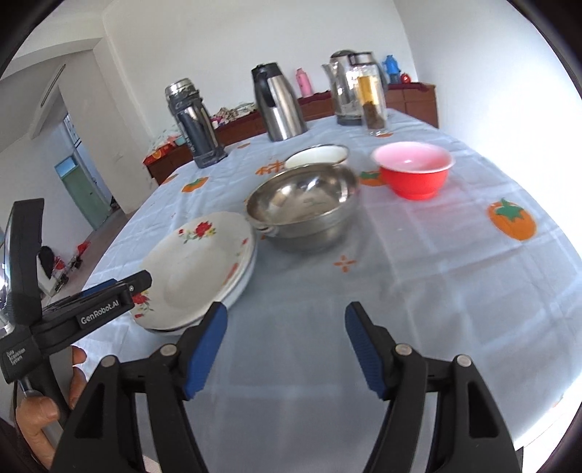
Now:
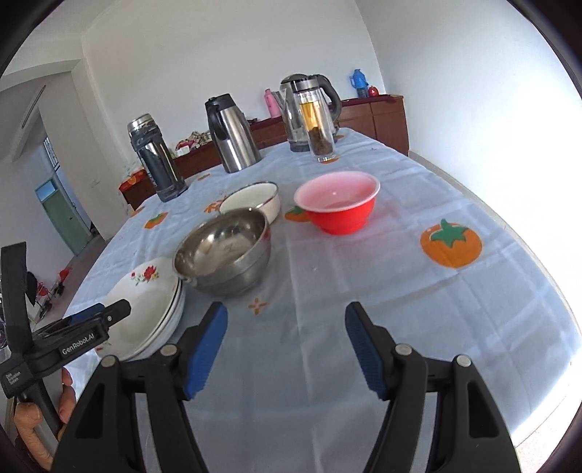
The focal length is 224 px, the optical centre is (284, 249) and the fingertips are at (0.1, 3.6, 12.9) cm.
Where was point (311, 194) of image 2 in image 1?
[387, 159]
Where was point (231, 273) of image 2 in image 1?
[319, 226]
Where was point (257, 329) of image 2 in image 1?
[349, 287]
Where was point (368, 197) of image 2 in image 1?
[445, 165]
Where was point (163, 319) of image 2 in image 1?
[229, 277]
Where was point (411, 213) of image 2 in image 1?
[475, 188]
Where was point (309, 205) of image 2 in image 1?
[391, 165]
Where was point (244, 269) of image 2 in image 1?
[334, 223]
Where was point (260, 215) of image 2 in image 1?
[347, 170]
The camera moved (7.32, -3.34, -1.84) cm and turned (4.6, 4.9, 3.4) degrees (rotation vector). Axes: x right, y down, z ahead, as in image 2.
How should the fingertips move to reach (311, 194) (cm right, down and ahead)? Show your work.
Match in image 1: (387, 159)
Lens distortion: too large to triangulate
Depth: about 31.2 cm
Right of the camera = (x - centre x) * depth / focal length = (311 - 284) * 31.2 / 224 = 3.8 cm
Down from the camera = (y - centre y) * depth / focal length = (194 - 249) * 31.2 / 224 = -7.7 cm
Offset = (right, down, depth) - fingertips = (3.8, -7.7, 31.2) - (0.1, 3.6, 12.9) = (3.7, -11.3, 18.3) cm
Is that point where the fingertips would close? no
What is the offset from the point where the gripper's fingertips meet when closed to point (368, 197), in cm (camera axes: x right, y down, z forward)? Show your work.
Match in image 1: (445, 165)
Lens distortion: too large to triangulate
Depth: about 24.0 cm
Right of the camera: about 9.7 cm
Down from the camera: about -6.0 cm
Offset = (right, down, depth) - fingertips = (9.7, -6.0, 24.0) - (0.1, 3.6, 12.9) = (9.6, -9.6, 11.1) cm
Is that point where the fingertips would close? no
